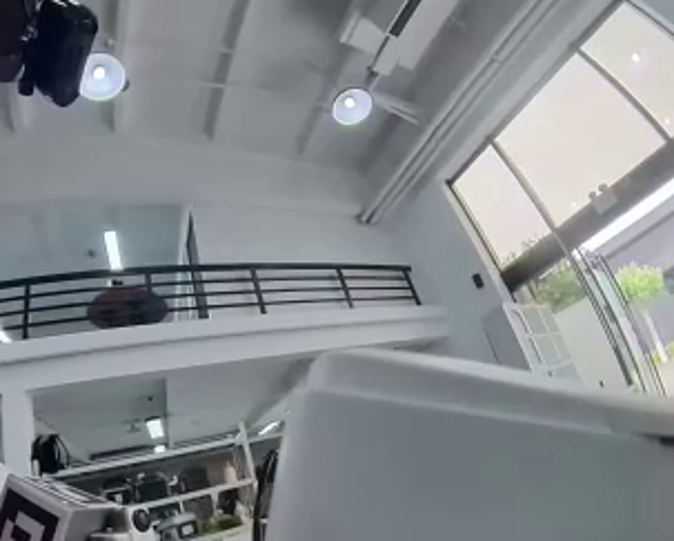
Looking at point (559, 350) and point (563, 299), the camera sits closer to point (559, 350).
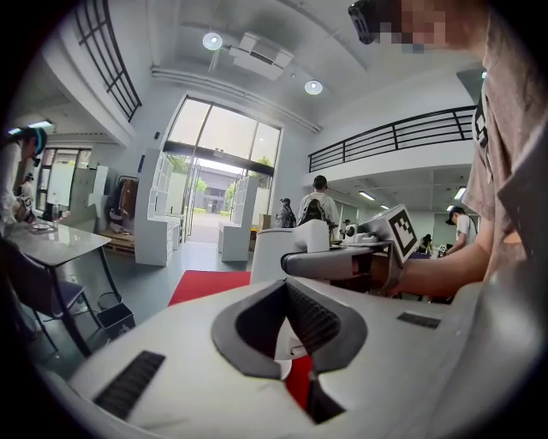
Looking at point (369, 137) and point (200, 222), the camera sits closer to point (369, 137).
